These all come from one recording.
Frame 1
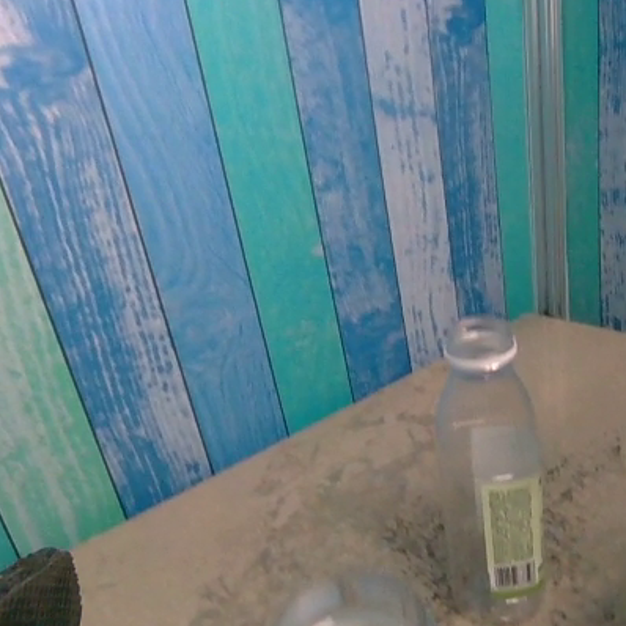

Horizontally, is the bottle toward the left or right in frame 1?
right

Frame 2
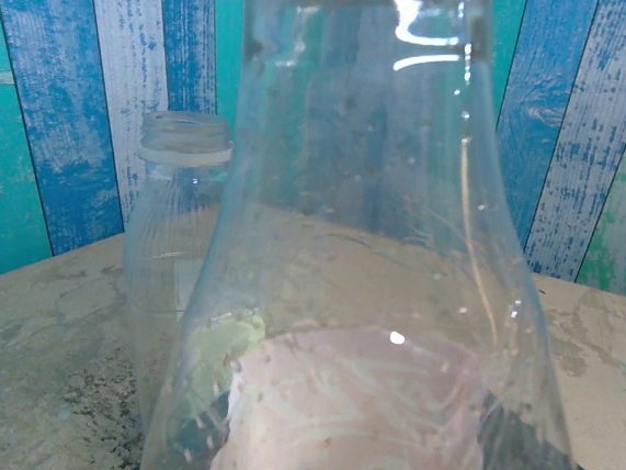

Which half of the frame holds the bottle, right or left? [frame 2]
left

